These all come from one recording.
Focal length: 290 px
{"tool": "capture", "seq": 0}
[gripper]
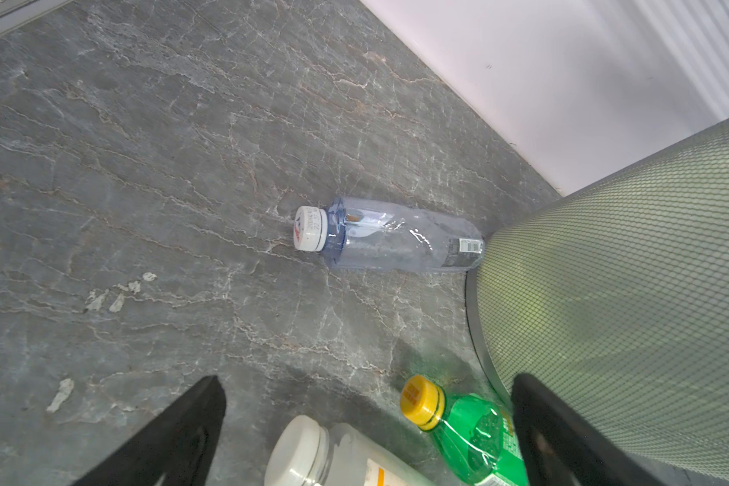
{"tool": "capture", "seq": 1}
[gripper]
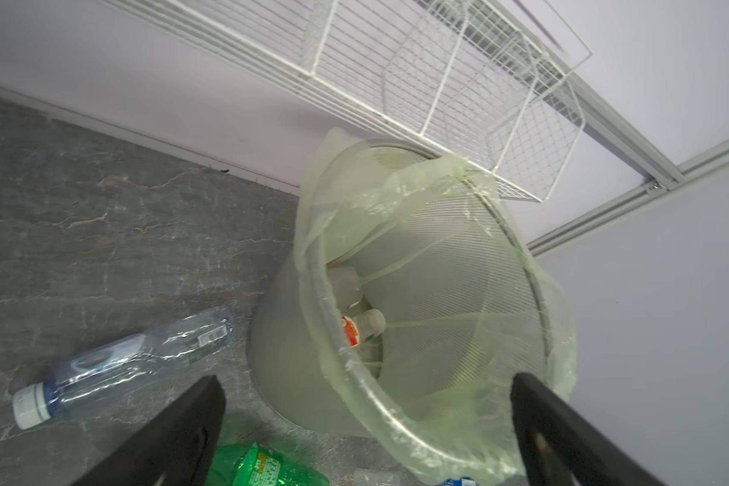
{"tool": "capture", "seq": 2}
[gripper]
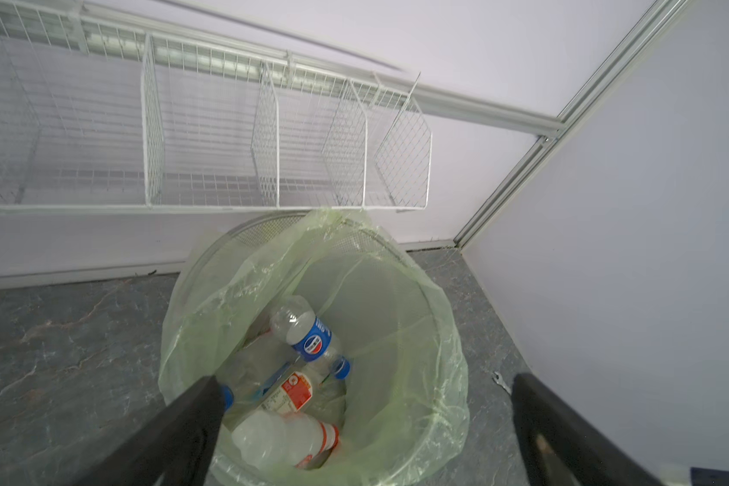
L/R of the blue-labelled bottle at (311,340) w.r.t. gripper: left
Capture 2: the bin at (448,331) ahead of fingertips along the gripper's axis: 6 in
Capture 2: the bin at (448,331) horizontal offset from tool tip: right: 4 in
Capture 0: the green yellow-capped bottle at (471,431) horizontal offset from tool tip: right: 3 in
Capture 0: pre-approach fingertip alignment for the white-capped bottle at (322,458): left: 1 in / down: 4 in
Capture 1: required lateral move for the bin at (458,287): right
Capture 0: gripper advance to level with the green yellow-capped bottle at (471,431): 3 in
